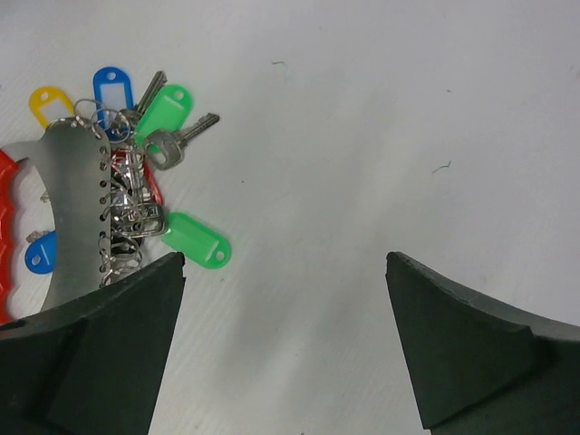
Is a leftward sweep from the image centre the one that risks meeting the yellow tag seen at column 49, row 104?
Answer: yes
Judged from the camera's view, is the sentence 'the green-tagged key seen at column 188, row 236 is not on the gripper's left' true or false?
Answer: false
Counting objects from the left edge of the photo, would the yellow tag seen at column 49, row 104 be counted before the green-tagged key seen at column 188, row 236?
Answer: yes
